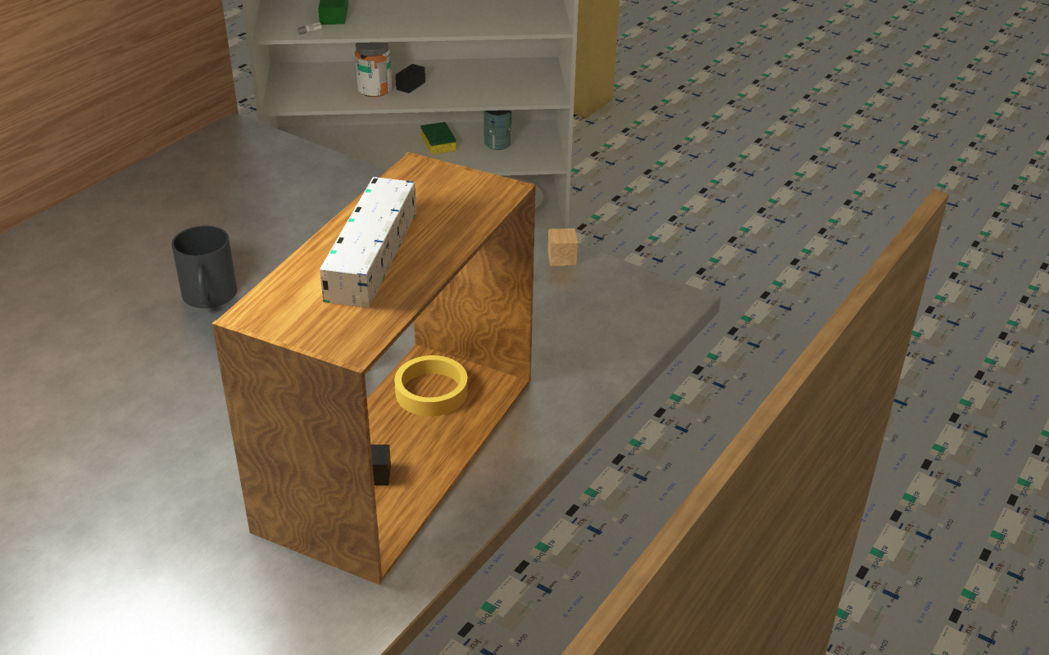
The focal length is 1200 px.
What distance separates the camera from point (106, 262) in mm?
1795

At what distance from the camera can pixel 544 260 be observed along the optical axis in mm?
1816

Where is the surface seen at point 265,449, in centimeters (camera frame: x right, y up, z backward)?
(-27.3, -12.9, -126.6)

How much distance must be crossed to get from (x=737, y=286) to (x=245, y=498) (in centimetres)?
179.4

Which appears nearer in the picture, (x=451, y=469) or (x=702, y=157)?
(x=451, y=469)

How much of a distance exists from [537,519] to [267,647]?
1079 millimetres

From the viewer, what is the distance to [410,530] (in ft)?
4.49

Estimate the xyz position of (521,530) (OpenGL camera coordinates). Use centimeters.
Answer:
(-0.5, -38.2, -226.3)

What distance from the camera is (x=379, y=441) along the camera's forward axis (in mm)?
1486

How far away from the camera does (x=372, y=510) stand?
4.078ft

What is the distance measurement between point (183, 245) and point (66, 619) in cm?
61.3

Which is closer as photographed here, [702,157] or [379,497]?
[379,497]

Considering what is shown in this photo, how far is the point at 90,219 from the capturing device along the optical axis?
6.191ft

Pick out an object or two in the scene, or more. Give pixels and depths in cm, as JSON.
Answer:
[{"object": "block", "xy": [562, 246], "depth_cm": 178.6}]

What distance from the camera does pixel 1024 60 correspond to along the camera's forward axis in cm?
394.2

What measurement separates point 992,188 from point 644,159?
0.95m

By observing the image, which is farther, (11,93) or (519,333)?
(11,93)

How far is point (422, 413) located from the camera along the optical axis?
4.998ft
